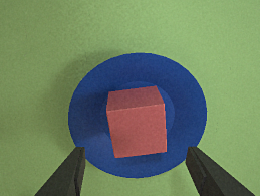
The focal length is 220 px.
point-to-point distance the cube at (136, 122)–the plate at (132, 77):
2 in
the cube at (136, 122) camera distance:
7 in
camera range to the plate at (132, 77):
8 in
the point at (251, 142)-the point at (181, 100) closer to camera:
The point at (181, 100)
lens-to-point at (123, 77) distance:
8 in
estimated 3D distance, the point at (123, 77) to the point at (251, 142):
7 in
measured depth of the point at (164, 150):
8 in
